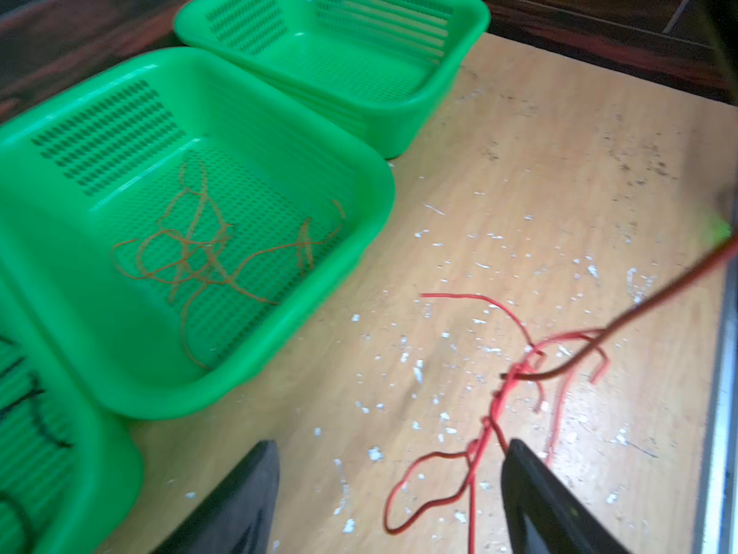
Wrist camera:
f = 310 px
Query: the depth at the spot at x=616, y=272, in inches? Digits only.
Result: 12.7
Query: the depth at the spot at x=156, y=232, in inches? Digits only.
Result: 14.9
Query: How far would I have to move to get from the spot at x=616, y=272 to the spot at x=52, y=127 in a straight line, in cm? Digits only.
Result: 61.8
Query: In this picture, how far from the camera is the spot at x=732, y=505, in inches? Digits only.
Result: 8.7
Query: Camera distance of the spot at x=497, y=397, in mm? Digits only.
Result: 274
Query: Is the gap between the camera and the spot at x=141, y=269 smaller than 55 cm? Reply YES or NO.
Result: YES
